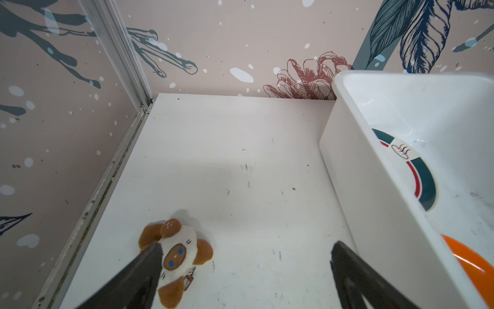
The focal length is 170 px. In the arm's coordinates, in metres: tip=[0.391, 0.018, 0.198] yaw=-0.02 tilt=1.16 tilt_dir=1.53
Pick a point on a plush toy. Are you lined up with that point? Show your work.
Plush toy: at (176, 254)
Where the gripper would land, going straight down: (237, 284)
Error right in the picture ≈ -0.082 m
Error up in the picture ≈ 0.027 m
Picture right, in the arm's axes = (cos(yaw), sin(yaw)) = (cos(-0.02), sin(-0.02)) = (1.000, -0.020)
Picture up, in the arm's axes = (-sin(yaw), cos(yaw)) = (0.020, 1.000)
Move = error right × picture right + error up × picture up = -0.082 × (1.000, -0.020) + 0.027 × (0.020, 1.000) = (-0.081, 0.029) m
Goal = tip + move = (0.391, 0.018) + (-0.081, 0.029) = (0.310, 0.047) m
Distance to move = √((-0.081)² + 0.029²) = 0.086 m
Lined up (within 0.02 m)? 0.086 ≥ 0.02, so no
